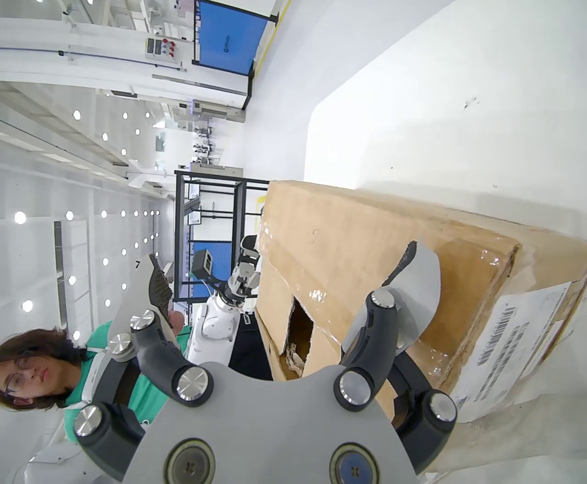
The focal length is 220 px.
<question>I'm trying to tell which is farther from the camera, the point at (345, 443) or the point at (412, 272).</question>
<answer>The point at (412, 272)</answer>
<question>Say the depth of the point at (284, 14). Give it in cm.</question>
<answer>Approximately 272.4 centimetres</answer>
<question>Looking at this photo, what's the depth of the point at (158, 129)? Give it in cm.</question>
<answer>Approximately 502.1 centimetres</answer>
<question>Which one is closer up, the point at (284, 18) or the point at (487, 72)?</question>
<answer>The point at (487, 72)</answer>
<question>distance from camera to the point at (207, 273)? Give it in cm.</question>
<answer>Approximately 46.7 centimetres</answer>
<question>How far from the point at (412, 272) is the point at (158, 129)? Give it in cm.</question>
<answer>Approximately 620.0 centimetres</answer>
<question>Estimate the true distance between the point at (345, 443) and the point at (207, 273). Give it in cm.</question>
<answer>Approximately 45.3 centimetres</answer>
